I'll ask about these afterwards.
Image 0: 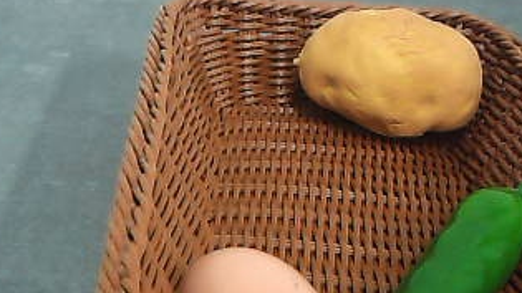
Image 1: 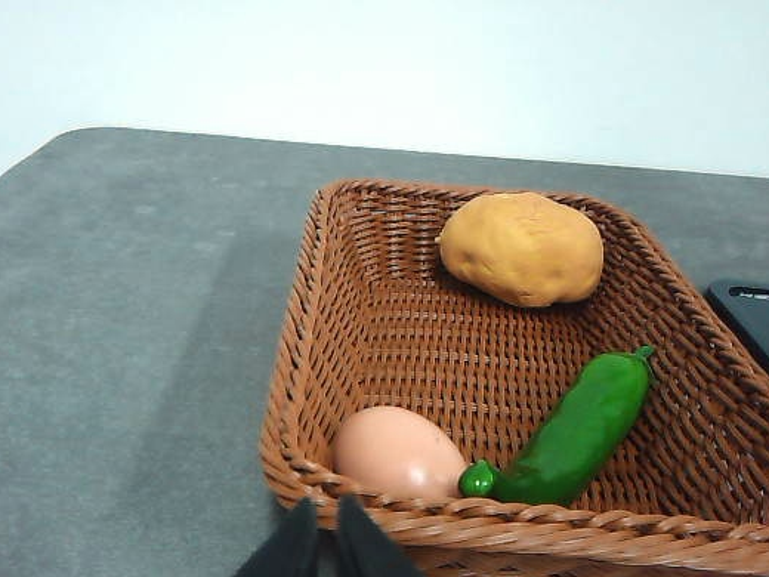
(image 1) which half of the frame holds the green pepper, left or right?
Right.
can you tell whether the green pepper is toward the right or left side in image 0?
Right.
